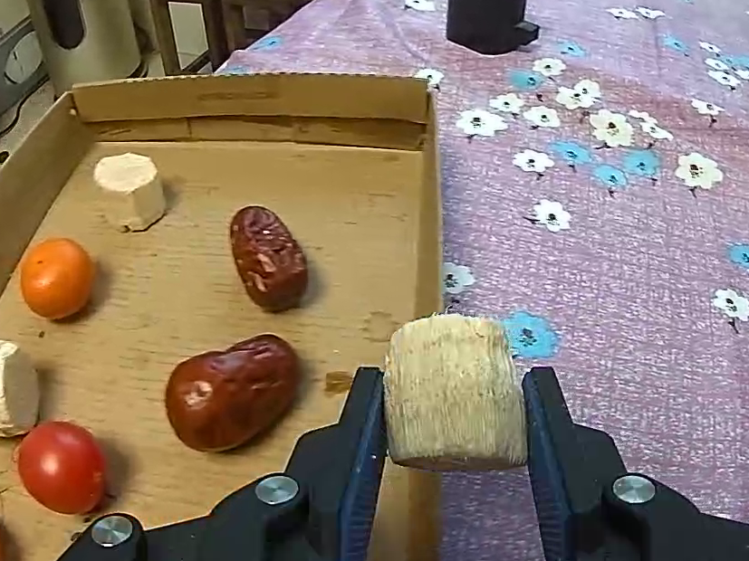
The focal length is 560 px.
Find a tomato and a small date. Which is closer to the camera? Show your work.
Tomato: at (61, 461), depth ~ 12.6 cm
Small date: at (272, 264), depth ~ 19.3 cm
Comparison: 12.6 < 19.3
Answer: tomato
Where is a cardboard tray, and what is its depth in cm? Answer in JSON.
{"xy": [337, 154], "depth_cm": 27.4}
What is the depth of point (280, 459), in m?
0.165
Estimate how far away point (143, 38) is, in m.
1.796
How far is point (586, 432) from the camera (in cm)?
9.6
